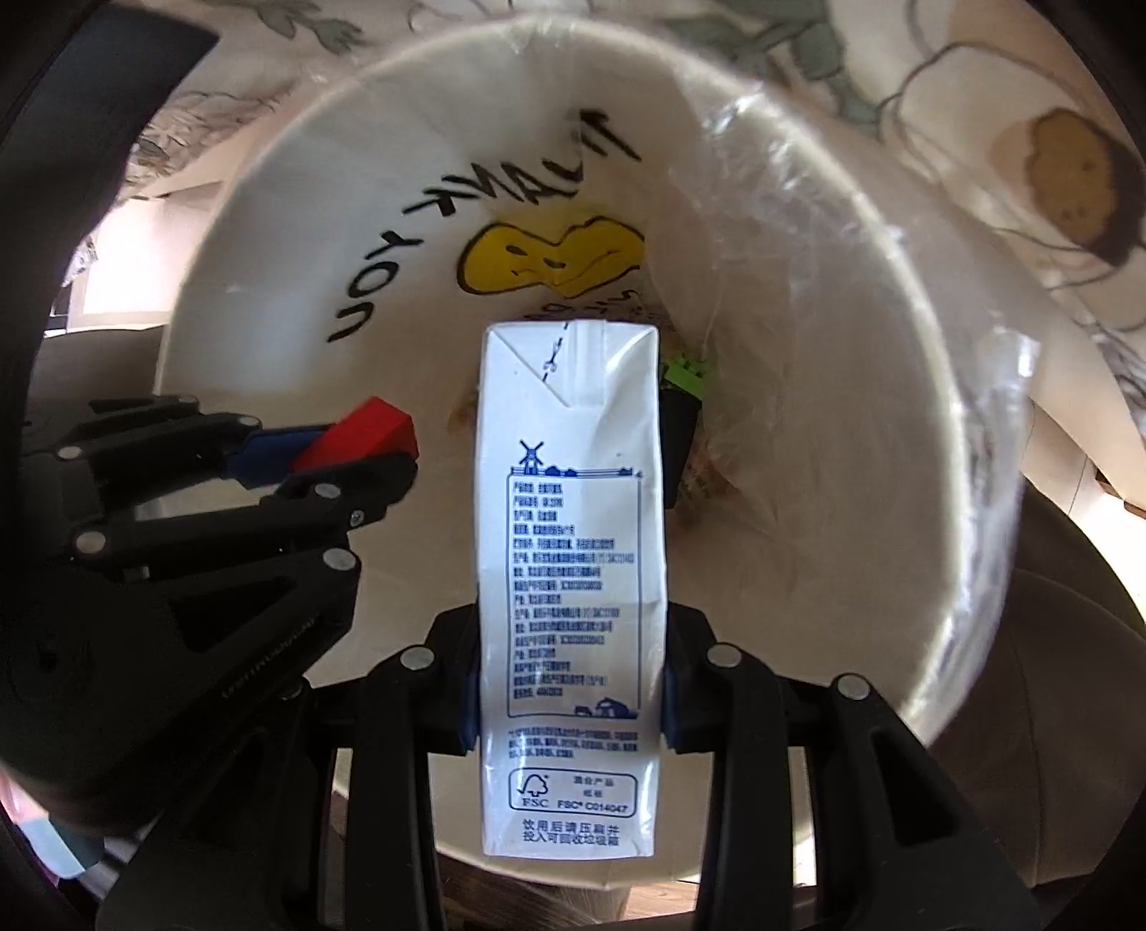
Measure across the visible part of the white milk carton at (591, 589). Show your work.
Real size: about 3.7 cm
Edge pixels: (477, 592), (665, 588)
Size in the image = sqrt((665 - 477)^2 + (592 - 588)^2) = 188 px
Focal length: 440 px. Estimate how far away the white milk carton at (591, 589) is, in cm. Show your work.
Distance = focal length * real size / size in the image = 440 * 3.7 / 188 = 8.7 cm
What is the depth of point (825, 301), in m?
0.071
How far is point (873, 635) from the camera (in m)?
0.075
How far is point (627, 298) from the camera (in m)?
0.244
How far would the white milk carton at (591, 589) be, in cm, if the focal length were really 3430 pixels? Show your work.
Distance = focal length * real size / size in the image = 3430 * 3.7 / 188 = 67.5 cm
